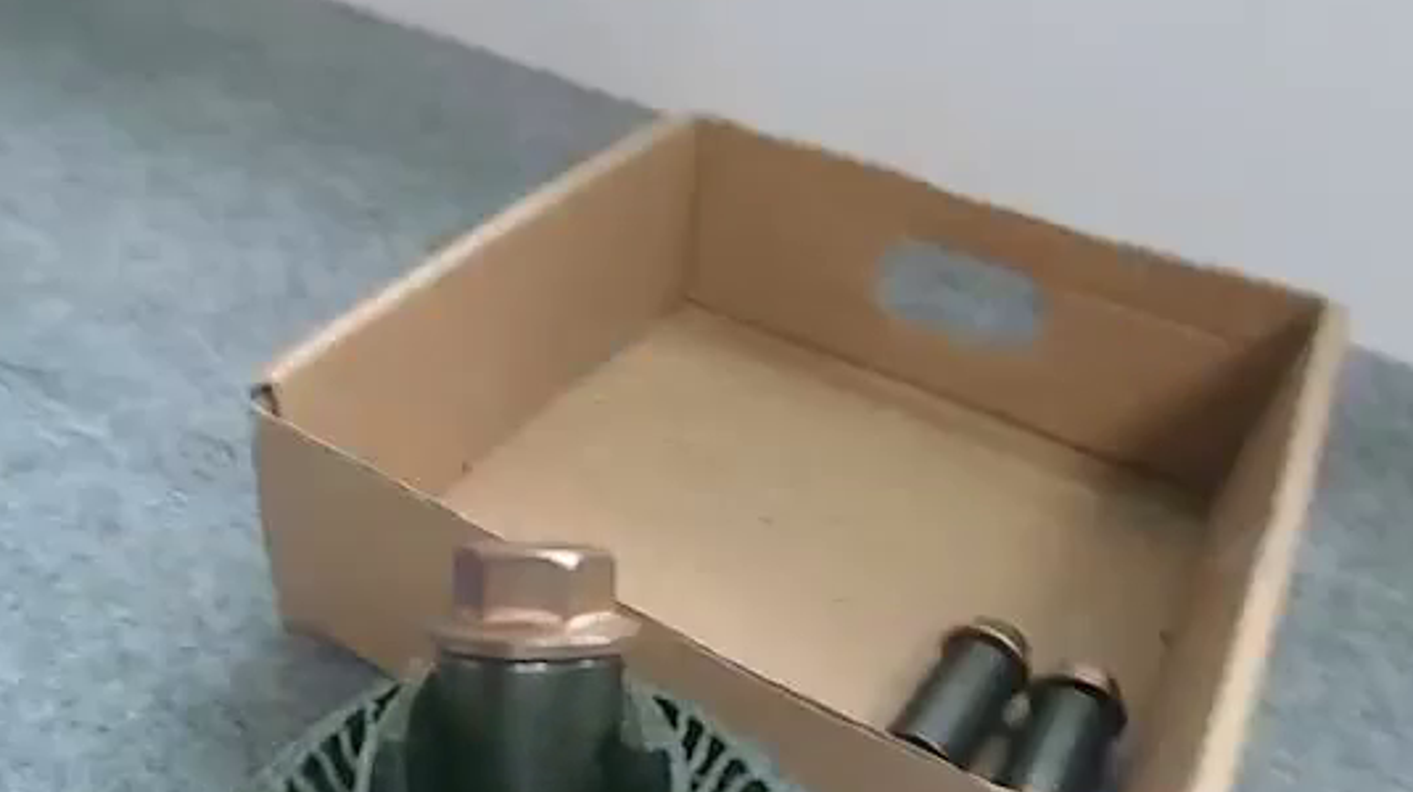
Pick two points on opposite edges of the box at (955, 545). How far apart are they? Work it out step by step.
True size: about 18.1 cm
Endpoints: (438, 256), (1247, 708)
Size in the image = sqrt((1247 - 438)^2 + (708 - 256)^2) = 927 px
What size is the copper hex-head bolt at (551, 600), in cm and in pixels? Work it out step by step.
True size: about 1.6 cm
Endpoints: (452, 600), (614, 600)
Size in the image = 614 - 452 = 162 px
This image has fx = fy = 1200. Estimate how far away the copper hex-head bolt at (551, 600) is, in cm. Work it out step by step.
Depth = focal length * true size / size in the image = 1200 * 1.6 / 162 = 11.9 cm
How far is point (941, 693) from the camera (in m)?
0.247
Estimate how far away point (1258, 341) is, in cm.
30.4
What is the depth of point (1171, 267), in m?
0.306
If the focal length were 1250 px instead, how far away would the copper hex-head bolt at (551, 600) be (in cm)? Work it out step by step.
Depth = focal length * true size / size in the image = 1250 * 1.6 / 162 = 12.3 cm
